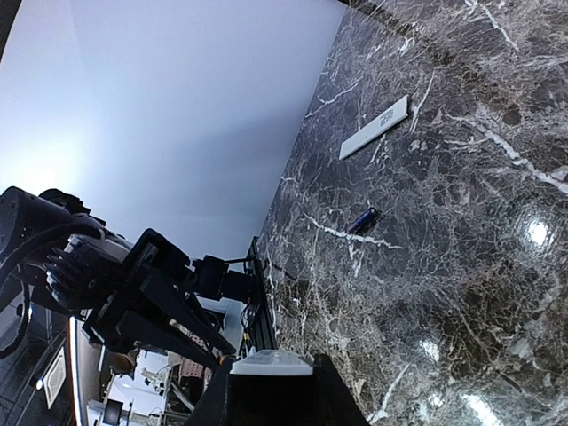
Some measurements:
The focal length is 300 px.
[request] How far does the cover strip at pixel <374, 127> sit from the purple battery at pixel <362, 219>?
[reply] ~0.120 metres
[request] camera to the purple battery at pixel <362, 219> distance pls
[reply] ~0.304 metres
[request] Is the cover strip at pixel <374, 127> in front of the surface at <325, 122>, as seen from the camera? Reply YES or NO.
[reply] YES
